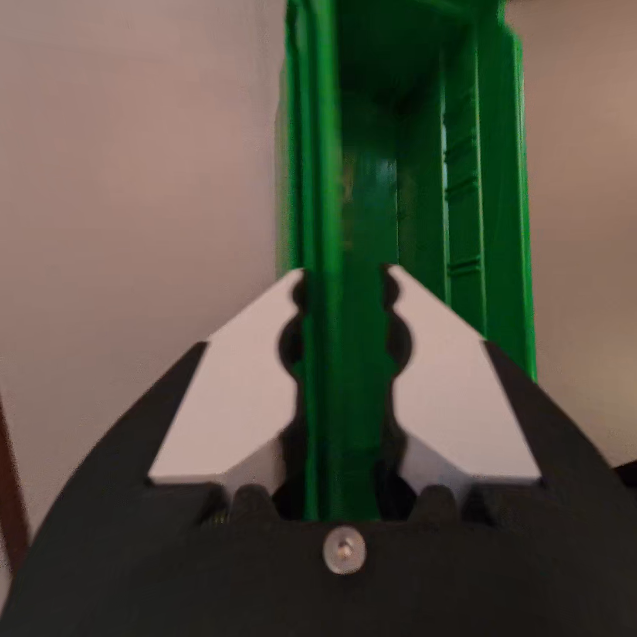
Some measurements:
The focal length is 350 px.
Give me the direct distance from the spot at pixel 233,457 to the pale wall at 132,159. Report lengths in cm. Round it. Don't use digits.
thirty-one centimetres
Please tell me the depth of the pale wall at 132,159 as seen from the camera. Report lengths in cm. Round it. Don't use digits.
thirty centimetres
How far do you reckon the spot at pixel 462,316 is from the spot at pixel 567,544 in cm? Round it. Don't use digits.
fifteen centimetres
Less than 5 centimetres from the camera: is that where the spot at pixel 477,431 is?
nope
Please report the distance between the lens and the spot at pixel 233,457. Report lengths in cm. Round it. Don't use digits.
seven centimetres
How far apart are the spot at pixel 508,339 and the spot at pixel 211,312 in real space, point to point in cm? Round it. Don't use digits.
twenty-two centimetres
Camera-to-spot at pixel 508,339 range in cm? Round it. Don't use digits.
sixteen centimetres
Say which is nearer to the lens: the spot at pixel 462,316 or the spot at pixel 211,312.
the spot at pixel 462,316
